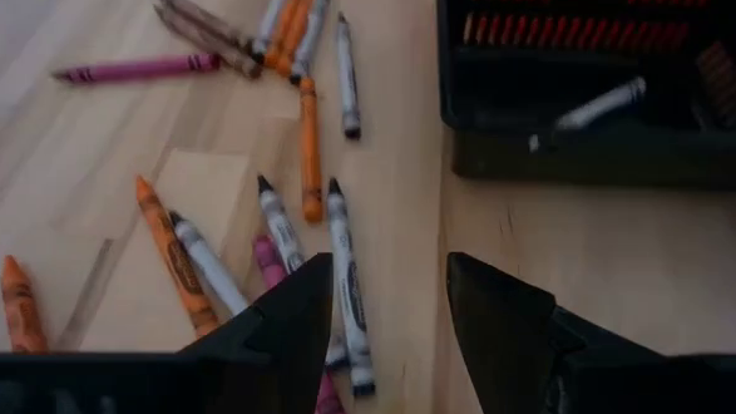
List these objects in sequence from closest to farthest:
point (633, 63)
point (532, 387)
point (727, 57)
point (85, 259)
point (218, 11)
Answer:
point (532, 387)
point (85, 259)
point (727, 57)
point (633, 63)
point (218, 11)

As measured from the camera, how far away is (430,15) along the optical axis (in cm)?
25.0

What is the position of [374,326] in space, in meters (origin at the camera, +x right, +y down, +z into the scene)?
(0.002, 0.047, 0.160)

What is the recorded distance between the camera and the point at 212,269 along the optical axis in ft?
0.538

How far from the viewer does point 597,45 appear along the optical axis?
0.732ft

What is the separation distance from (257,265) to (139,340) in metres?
0.053

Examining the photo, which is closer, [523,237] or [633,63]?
[523,237]

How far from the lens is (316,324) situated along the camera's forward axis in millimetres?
81

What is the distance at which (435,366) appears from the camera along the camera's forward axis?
0.502ft

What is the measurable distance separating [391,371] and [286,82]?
15.9 centimetres

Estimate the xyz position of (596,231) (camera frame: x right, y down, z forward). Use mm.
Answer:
(100, 11, 179)

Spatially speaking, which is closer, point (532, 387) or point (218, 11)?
point (532, 387)

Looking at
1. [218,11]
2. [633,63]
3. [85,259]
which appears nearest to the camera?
[85,259]

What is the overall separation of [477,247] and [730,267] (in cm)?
10.5

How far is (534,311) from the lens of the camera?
0.072 meters

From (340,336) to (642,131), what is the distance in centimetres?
13.2

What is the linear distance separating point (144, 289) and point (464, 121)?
14.4 cm

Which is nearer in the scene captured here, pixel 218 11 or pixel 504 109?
pixel 504 109

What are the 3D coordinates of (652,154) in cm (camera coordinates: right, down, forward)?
(10.7, -2.0, 15.3)

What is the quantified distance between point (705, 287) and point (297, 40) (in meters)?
0.229

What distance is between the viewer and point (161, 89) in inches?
8.73

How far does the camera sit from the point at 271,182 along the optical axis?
0.631ft

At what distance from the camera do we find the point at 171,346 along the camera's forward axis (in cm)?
15.6
